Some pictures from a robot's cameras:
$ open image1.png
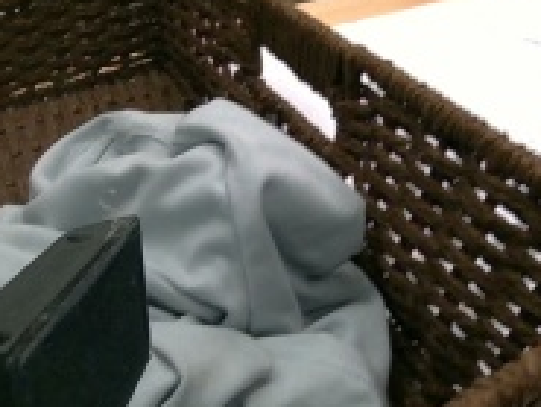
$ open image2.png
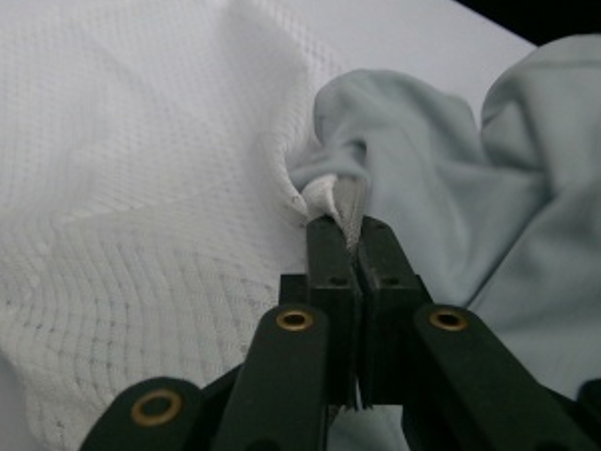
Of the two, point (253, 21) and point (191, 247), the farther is point (253, 21).
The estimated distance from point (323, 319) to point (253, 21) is 30.4 cm.
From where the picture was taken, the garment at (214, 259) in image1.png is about 21.3 cm away.
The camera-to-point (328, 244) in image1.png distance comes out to 22.8 cm.
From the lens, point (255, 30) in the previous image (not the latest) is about 30.9 cm away.
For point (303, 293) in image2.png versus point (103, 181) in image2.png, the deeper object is point (103, 181) in image2.png.
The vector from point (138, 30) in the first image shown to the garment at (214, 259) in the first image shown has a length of 27.4 cm.
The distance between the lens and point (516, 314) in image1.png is 19.8 cm.
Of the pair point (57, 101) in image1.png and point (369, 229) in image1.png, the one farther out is point (57, 101) in image1.png.
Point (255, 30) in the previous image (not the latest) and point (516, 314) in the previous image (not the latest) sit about 18.4 cm from each other.
